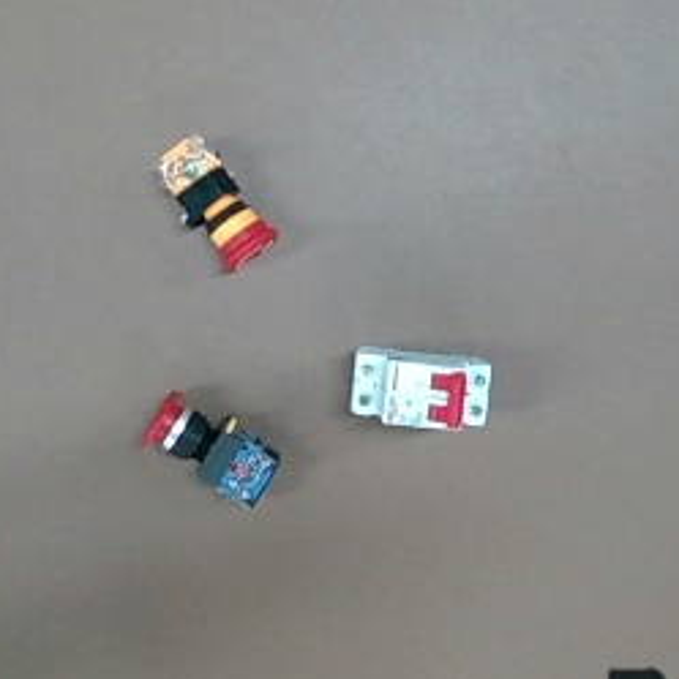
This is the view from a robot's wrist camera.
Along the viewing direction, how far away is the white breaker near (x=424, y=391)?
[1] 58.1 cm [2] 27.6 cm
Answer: [1] 58.1 cm
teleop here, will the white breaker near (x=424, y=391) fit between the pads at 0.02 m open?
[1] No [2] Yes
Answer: [1] No
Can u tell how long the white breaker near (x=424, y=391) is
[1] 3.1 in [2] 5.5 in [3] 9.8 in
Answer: [1] 3.1 in
